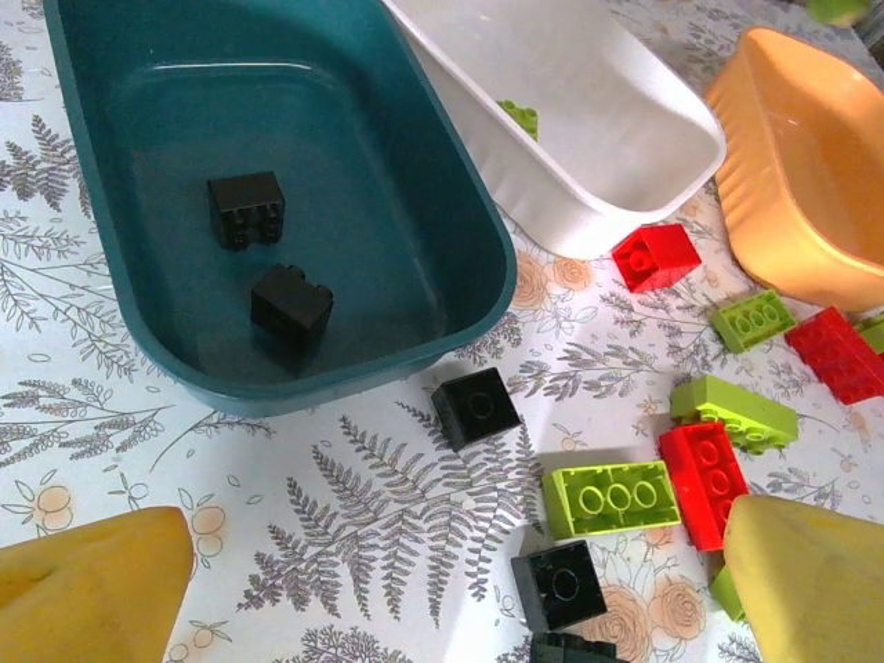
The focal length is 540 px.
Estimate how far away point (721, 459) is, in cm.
29.8
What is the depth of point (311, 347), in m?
0.265
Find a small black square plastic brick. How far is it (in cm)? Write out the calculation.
Pixel: (560, 593)
Edge pixels: (521, 598), (596, 577)
Size in pixels = sqrt((596 - 521)^2 + (598 - 577)^2) = 78 px
Actual size: about 3.5 cm
Distance = focal length * actual size / size in pixels = 540 * 3.5 / 78 = 24.2 cm
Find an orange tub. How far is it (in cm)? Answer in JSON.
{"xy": [799, 178], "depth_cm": 48.5}
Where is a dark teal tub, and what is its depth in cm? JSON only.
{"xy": [188, 93], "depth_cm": 30.7}
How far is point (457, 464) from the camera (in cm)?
26.8
